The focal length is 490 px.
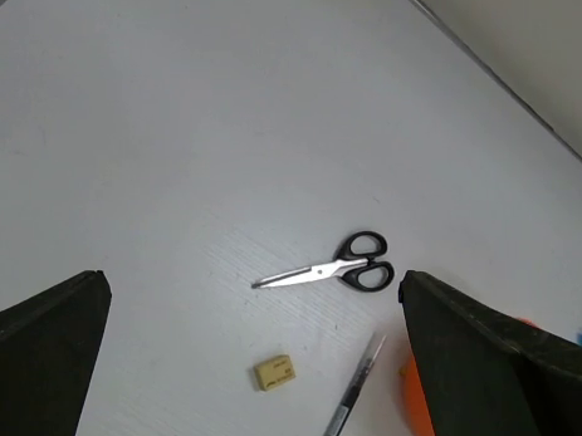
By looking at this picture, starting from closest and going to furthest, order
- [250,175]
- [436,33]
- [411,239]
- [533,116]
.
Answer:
[250,175] < [411,239] < [436,33] < [533,116]

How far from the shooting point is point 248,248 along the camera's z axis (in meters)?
0.464

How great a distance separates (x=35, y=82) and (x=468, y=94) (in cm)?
51.0

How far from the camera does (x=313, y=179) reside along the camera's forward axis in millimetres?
514

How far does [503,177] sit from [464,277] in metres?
0.156

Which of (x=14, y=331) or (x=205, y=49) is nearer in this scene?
(x=14, y=331)

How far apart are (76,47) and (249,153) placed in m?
0.184

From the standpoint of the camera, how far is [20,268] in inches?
14.74

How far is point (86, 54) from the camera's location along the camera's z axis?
435 millimetres

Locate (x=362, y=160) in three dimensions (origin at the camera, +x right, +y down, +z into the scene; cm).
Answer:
(7.9, -6.4, 54.8)

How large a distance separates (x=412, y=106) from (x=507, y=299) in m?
0.260

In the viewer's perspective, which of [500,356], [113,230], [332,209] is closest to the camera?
[500,356]

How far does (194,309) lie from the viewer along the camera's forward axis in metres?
0.428

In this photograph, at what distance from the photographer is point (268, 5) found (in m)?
0.538

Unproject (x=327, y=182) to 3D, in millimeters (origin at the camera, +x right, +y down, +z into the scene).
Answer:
(38, -37, 520)

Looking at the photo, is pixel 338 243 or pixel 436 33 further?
pixel 436 33

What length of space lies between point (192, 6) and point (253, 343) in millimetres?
338

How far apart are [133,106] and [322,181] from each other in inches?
7.91

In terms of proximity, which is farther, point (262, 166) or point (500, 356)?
point (262, 166)

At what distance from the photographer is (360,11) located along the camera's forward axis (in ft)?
1.960

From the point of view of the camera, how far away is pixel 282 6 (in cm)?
54.6

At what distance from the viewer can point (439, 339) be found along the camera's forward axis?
0.120 meters

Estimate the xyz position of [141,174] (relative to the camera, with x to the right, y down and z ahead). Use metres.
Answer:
(-0.133, -0.039, 0.434)
